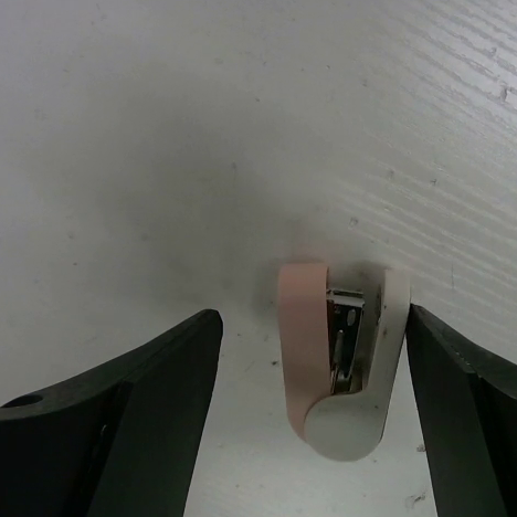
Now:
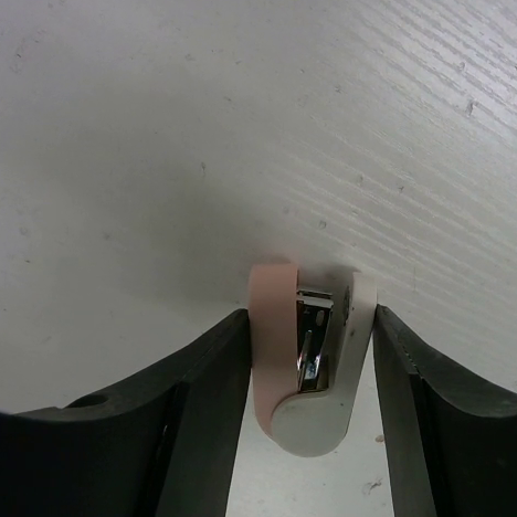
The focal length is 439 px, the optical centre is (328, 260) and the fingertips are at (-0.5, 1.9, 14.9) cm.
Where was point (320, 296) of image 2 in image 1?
[351, 295]
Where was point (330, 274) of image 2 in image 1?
[364, 273]
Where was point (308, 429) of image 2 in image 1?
[341, 431]
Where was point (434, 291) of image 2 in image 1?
[474, 289]
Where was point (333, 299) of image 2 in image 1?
[364, 298]
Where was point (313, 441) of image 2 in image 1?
[347, 445]
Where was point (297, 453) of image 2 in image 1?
[331, 457]
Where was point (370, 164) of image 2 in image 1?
[400, 157]
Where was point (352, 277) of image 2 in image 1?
[384, 275]
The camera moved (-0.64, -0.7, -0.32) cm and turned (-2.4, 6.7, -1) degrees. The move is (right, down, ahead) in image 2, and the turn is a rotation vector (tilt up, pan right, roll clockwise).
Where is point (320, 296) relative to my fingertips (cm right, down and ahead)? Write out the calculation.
In image 1: (351, 295)
Lens distortion: small
With the camera's turn undone = (351, 295) rotated by (2.4, -6.7, 1) degrees = (299, 276)
Parallax in x = 299 − 320 = -21 px
Pixels from centre = 299 − 328 = -29 px
Depth = (focal length × move right − pixels from centre × move ahead) / parallax = (439 × (-0.64) − (-29) × (-0.32)) / (-21) = (-280.96 − 9.28) / (-21) = -290.24 / (-21) = 13.8 cm
Right of the camera = (x − centre x) × depth / focal length = (320 − 328) × 13.8 / 439 = -0.3 cm
Down from the camera = (y − centre y) × depth / focal length = (296 − 260) × 13.8 / 439 = 1.1 cm
From the fingertips = (right, down, depth) − fingertips = (-0.3, 1.1, 13.8) − (-0.5, 1.9, 14.9) = (0.2, -0.8, -1.1) cm
If I closed now, would that point be between the fingertips? maybe
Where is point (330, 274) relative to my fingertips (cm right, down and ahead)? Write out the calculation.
In image 1: (364, 273)
Lens distortion: small
With the camera's turn undone = (364, 273) rotated by (2.4, -6.7, 1) degrees = (312, 255)
Parallax in y = 255 − 274 = -19 px
Pixels from centre = 255 − 260 = -5 px
Depth = (focal length × move down − pixels from centre × move ahead) / parallax = (439 × (-0.7) − (-5) × (-0.32)) / (-19) = (-307.3 − 1.6) / (-19) = -308.9 / (-19) = 16.3 cm
Right of the camera = (x − centre x) × depth / focal length = (330 − 328) × 16.3 / 439 = 0.1 cm
Down from the camera = (y − centre y) × depth / focal length = (274 − 260) × 16.3 / 439 = 0.5 cm
From the fingertips = (right, down, depth) − fingertips = (0.1, 0.5, 16.3) − (-0.5, 1.9, 14.9) = (0.6, -1.4, 1.4) cm
If I closed now, would that point be between the fingertips? no
